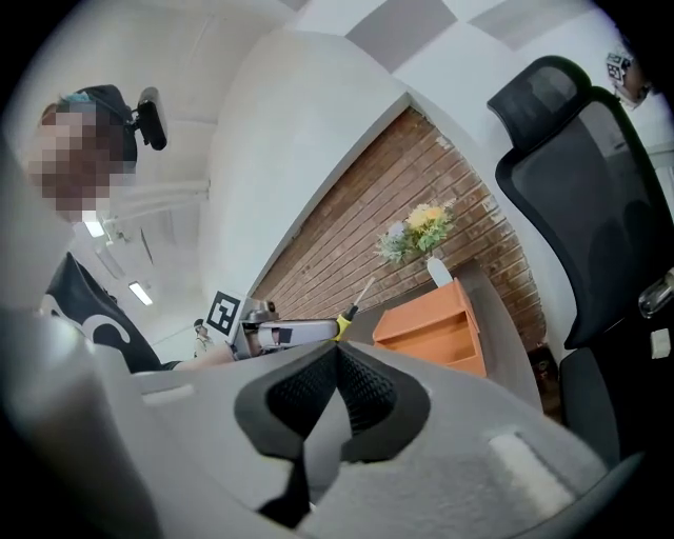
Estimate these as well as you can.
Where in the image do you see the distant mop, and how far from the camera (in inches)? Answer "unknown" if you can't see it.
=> unknown
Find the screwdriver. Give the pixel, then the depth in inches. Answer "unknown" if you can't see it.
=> <351, 312>, 8 inches
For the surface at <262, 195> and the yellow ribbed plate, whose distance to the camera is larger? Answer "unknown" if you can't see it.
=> unknown
